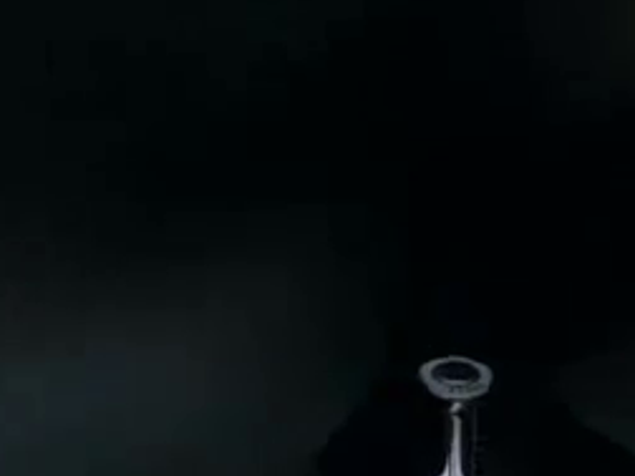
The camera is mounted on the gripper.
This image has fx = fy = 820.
How far into the scene is pixel (56, 394), counting from the camera (millimeters)? Reply in plain English. Measured from the camera, pixel (56, 394) is 124 mm away.
What's the camera's distance to pixel (18, 16) (millimeters)? Reply in plain English. Looking through the camera, pixel (18, 16) is about 105 mm away.
How far is pixel (457, 431) away from pixel (429, 366) (millimeters)? Reply in plain English. Between pixel (457, 431) and pixel (429, 366), the distance is 10 mm.
What's the depth to pixel (34, 46) (millimeters)? Reply in plain English. Seen from the camera, pixel (34, 46) lies at a depth of 107 mm.
What is the depth value of pixel (8, 154) (millimeters)? Reply in plain English. The distance from the camera to pixel (8, 154) is 112 mm.
What's the distance from my viewpoint to pixel (457, 431) (millimeters)? Reply in plain English. The photo places pixel (457, 431) at a depth of 112 mm.
Has pixel (429, 366) got more than 80 mm of space between it and the camera? Yes.
